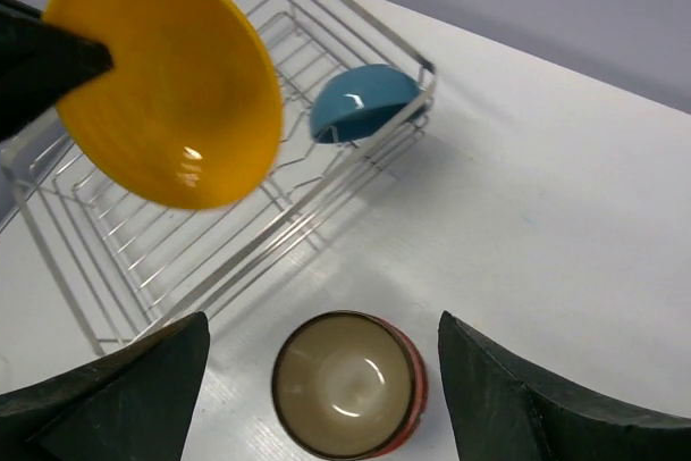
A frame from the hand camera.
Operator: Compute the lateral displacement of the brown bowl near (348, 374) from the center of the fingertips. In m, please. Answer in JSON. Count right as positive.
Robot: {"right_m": 0.015}
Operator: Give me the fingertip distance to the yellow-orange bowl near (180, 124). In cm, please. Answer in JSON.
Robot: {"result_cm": 17.5}
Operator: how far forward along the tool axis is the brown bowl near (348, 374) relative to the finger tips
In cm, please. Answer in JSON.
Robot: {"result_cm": 9.9}
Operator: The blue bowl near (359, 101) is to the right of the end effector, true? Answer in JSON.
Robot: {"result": true}
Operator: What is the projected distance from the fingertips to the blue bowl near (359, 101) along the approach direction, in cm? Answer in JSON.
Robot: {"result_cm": 27.7}
